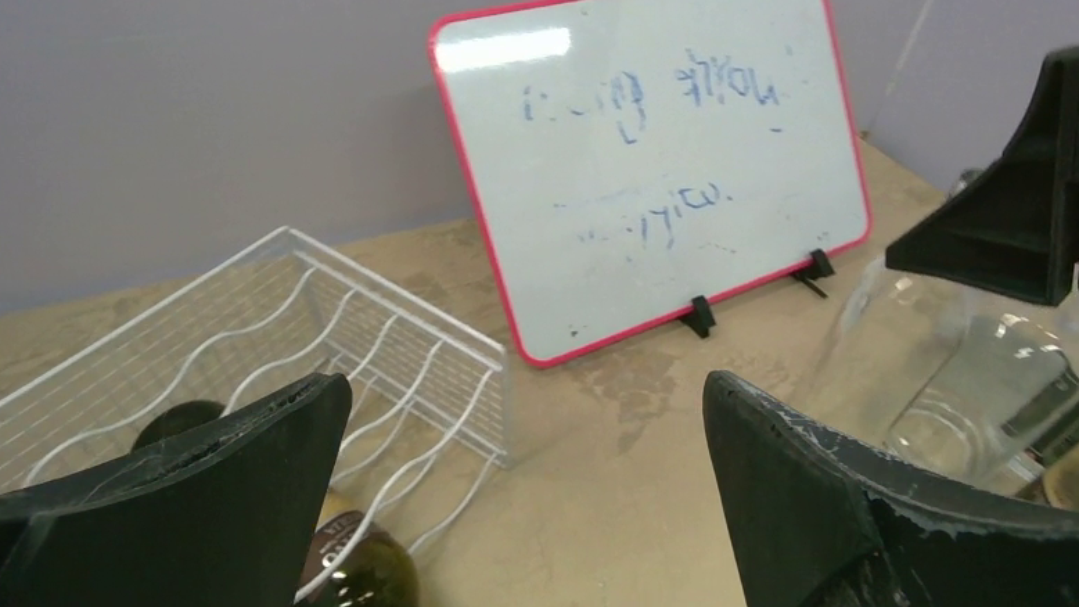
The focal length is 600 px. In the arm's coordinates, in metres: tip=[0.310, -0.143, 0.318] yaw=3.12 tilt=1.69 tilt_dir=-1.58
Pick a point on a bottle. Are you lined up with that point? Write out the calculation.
Bottle: at (370, 585)
Where the gripper would land if lowered vertically: below the image
Error right in the image ≈ -0.085 m
Error up in the image ≈ 0.046 m
Image right, in the arm's axes = (cos(yaw), sin(yaw)) = (cos(3.12), sin(3.12)) = (-1.000, 0.022)
Image up, in the arm's axes = (-sin(yaw), cos(yaw)) = (-0.022, -1.000)
Move = error right * image right + error up * image up = -0.085 * (-1.000, 0.022) + 0.046 * (-0.022, -1.000) = (0.084, -0.048) m
Target = tip + move = (0.310, -0.143) + (0.084, -0.048) = (0.394, -0.191) m
Distance to move = sqrt(0.084^2 + (-0.048)^2) = 0.097 m
Lined up (within 0.02 m)? 0.097 >= 0.02, so no
